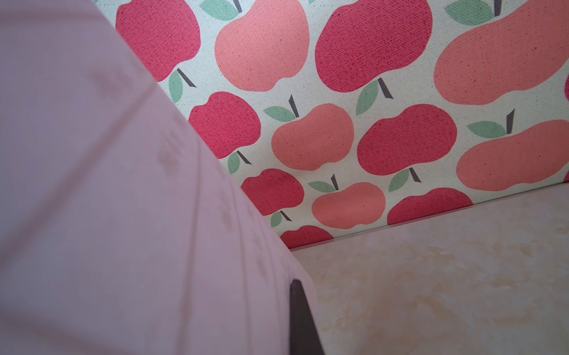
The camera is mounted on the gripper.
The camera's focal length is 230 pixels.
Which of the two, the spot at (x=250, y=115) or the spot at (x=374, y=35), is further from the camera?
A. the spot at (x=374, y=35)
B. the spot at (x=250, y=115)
B
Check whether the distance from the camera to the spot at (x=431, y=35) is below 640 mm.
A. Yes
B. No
A
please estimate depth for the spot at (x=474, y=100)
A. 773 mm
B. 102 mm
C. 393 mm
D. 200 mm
C
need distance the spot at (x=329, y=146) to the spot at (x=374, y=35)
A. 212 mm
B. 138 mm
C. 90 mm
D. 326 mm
A
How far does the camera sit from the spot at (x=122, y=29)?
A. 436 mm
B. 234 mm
A
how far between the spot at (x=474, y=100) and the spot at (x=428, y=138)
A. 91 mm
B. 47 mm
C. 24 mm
A
